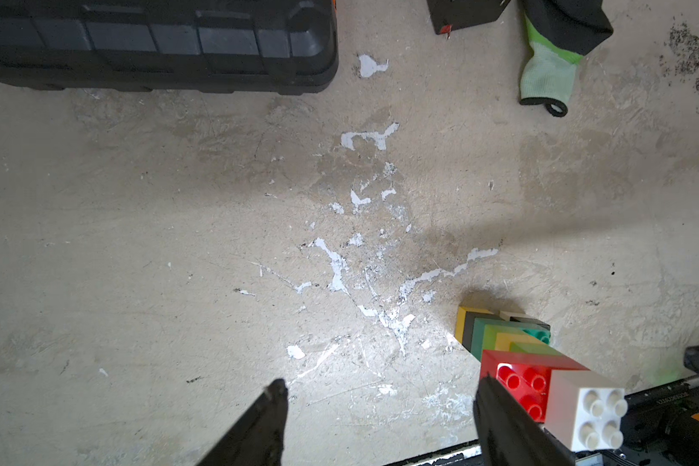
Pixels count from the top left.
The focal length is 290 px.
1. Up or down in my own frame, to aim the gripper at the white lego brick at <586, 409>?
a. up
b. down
b. down
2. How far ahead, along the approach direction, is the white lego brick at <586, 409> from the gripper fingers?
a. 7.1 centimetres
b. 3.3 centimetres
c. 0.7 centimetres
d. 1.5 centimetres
b. 3.3 centimetres
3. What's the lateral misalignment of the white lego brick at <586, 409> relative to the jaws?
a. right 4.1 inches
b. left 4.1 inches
a. right 4.1 inches
